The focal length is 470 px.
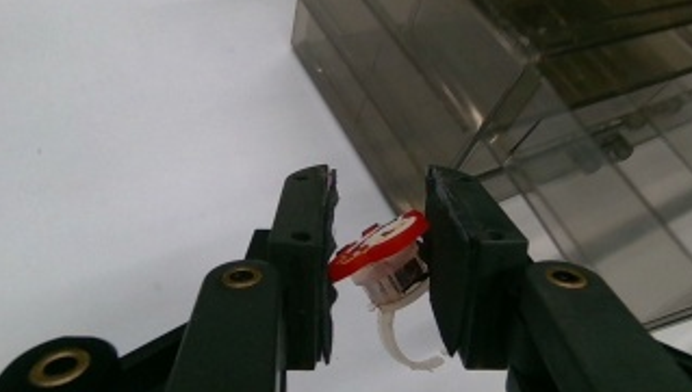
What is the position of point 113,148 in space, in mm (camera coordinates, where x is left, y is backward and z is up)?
(103, -209, 21)

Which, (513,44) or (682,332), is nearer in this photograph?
(513,44)

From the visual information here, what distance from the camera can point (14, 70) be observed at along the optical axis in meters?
0.222

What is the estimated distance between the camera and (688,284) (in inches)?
4.46

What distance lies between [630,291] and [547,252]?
103 mm

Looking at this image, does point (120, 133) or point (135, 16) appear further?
point (135, 16)

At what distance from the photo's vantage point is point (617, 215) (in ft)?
0.414

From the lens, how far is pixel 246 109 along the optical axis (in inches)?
9.36

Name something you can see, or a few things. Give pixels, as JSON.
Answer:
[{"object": "small ring", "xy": [387, 269]}]

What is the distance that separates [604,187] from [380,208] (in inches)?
4.28

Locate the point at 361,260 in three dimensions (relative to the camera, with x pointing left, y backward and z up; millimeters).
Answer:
(-3, -92, -13)

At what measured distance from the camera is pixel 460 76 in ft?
0.509

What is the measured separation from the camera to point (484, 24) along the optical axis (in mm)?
139

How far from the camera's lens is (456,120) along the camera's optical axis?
6.41 inches

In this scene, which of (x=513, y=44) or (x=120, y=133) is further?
(x=120, y=133)

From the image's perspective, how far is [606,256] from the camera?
13.2cm

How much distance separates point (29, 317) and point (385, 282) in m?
0.140

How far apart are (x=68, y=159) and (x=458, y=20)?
0.552 feet
